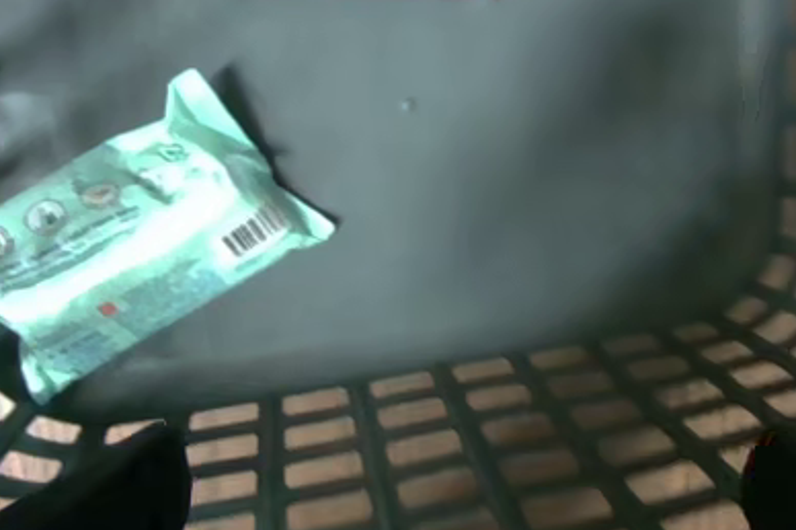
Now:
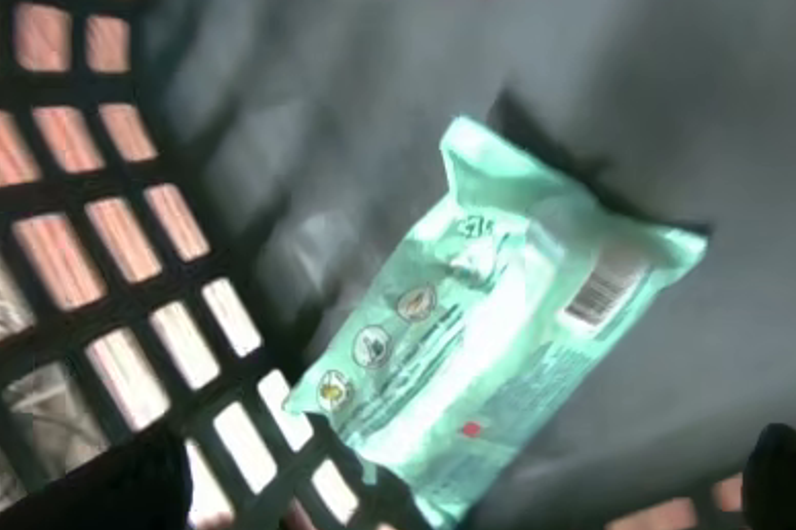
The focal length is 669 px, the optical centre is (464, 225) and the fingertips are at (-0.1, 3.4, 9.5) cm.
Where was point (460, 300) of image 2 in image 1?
[140, 204]
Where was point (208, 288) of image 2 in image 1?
out of view
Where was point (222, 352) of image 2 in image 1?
out of view
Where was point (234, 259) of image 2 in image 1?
out of view
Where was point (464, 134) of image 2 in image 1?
[191, 83]
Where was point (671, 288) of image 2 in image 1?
[300, 251]
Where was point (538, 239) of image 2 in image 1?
[221, 180]
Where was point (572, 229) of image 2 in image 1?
[247, 183]
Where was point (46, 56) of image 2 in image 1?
out of view
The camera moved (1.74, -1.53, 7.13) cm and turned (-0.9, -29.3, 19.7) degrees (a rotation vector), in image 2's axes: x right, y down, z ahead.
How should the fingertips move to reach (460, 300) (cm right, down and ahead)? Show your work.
Match in image 1: (140, 204)
Lens distortion: small
With the camera's turn undone = (140, 204) rotated by (0.9, 29.3, -19.7) degrees = (507, 240)
Parallax in y = 240 - 300 = -60 px
Pixels from centre = 240 - 225 = 15 px
Depth = (focal length * move down - pixels from centre * move ahead) / parallax = (669 * (-1.53) - 15 * 7.13) / (-60) = (-1023.57 - 106.95) / (-60) = -1130.52 / (-60) = 18.8 cm
Right of the camera = (x - centre x) * depth / focal length = (460 - 464) * 18.8 / 669 = -0.1 cm
Down from the camera = (y - centre y) * depth / focal length = (300 - 225) * 18.8 / 669 = 2.1 cm
Offset = (right, down, depth) - fingertips = (-0.1, 2.1, 18.8) - (-0.1, 3.4, 9.5) = (0.0, -1.3, 9.3) cm
Between the fingers? no
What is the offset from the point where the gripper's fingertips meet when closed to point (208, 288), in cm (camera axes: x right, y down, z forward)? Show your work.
Match in image 1: out of view, so can't triangulate
Estimated depth ≈ 21.2 cm
Right of the camera = (x - centre x) * depth / focal length = (208 - 464) * 21.2 / 669 = -8.1 cm
Down from the camera = (y - centre y) * depth / focal length = (288 - 225) * 21.2 / 669 = 2.0 cm
Offset = (right, down, depth) - fingertips = (-8.1, 2.0, 21.2) - (-0.1, 3.4, 9.5) = (-8.0, -1.4, 11.7) cm
Between the fingers? no
